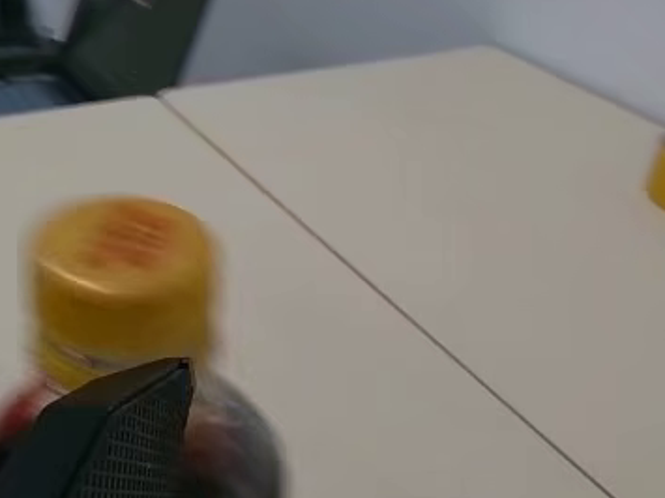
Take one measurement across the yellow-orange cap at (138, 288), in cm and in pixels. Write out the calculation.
Actual size ~ 3.1 cm
Endpoints: (28, 297), (217, 282)
Apparent size = sqrt((217 - 28)**2 + (297 - 282)**2) = 190 px
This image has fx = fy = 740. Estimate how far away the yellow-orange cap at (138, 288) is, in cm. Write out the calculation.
Distance = focal length * actual size / apparent size = 740 * 3.1 / 190 = 12.1 cm
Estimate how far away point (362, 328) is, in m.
0.398
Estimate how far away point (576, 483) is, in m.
0.322
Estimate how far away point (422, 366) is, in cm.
37.7
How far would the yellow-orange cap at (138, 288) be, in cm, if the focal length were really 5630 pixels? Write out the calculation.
Distance = focal length * actual size / apparent size = 5630 * 3.1 / 190 = 91.9 cm
